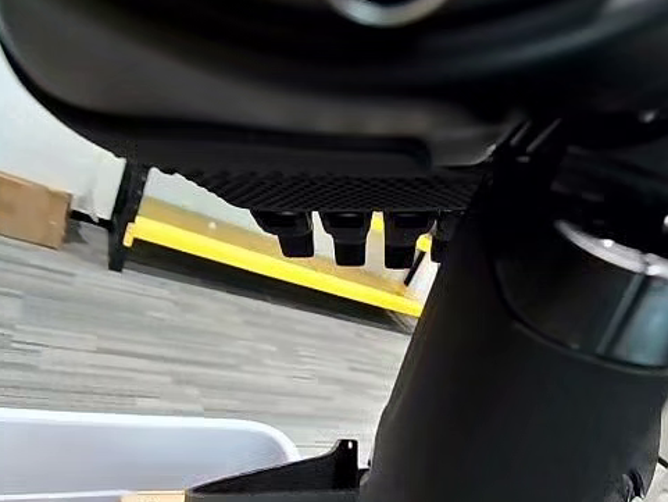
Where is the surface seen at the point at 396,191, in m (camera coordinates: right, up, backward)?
(0.011, 0.011, -0.077)

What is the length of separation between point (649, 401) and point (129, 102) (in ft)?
0.262

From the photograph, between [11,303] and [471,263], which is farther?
[11,303]

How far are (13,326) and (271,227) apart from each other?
1412 millimetres

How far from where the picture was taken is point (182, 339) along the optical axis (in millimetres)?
1497

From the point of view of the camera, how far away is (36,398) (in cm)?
102.9

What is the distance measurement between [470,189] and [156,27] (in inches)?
1.94

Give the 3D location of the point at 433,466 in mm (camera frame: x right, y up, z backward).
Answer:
(16, -35, -65)

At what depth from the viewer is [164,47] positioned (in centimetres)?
5.0

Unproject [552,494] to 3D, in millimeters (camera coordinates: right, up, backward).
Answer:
(34, -38, -60)

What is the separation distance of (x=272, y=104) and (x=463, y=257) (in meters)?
0.034

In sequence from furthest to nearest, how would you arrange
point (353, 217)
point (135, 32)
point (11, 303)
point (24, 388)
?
point (11, 303), point (24, 388), point (353, 217), point (135, 32)

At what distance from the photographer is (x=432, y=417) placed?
2.56 inches

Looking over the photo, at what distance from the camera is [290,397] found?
1.411 meters

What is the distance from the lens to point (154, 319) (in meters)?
1.555

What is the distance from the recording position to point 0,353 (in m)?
1.120

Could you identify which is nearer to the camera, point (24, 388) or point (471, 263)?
point (471, 263)

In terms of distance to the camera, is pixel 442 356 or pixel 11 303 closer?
pixel 442 356

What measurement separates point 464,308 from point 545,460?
2.6 cm

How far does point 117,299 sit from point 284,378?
65.4cm

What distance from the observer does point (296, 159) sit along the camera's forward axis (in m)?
0.061

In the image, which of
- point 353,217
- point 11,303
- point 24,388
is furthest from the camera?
point 11,303

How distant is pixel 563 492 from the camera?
5.9 cm
